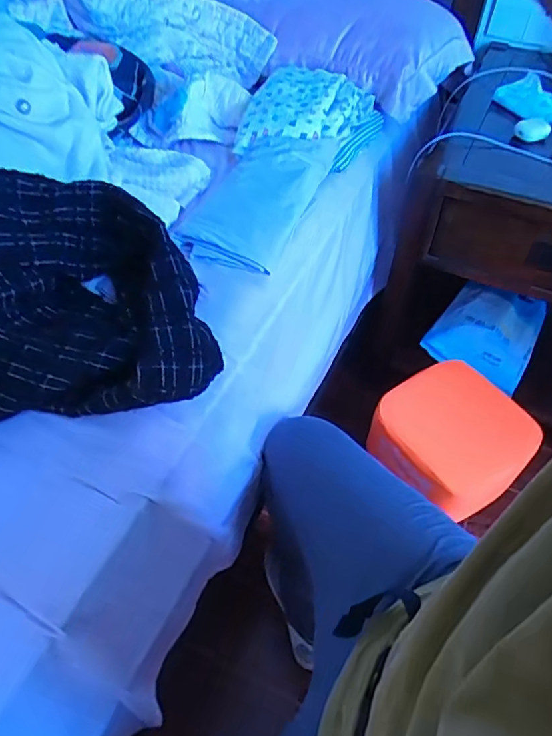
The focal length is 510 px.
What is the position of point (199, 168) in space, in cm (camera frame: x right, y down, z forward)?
(-12.8, -33.2, 86.1)

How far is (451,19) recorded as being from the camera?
1220mm

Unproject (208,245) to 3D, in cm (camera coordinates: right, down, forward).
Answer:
(-10.0, -18.1, 75.9)

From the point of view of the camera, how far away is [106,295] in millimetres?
708

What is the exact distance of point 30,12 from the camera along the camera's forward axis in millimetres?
1031

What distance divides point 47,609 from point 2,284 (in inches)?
14.46

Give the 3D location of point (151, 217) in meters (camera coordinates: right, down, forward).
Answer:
(-0.155, -0.187, 0.638)

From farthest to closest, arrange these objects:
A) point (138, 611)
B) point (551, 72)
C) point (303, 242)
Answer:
point (551, 72), point (303, 242), point (138, 611)

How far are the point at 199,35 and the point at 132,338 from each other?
853 mm

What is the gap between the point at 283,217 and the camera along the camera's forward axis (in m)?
0.799

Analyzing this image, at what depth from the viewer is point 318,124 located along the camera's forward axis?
2.929 feet

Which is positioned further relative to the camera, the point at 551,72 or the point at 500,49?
the point at 500,49

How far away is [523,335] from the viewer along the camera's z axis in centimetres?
121.9

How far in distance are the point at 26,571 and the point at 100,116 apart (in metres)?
0.642

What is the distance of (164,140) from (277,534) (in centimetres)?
78.2

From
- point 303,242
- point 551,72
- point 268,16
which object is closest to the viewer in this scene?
point 303,242

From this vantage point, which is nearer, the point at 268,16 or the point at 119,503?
the point at 119,503

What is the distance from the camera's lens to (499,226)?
846 millimetres

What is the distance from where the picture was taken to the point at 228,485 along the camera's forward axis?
69.8cm

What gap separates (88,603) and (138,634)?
110mm

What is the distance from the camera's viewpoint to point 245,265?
748 mm

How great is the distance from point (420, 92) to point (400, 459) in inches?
27.73
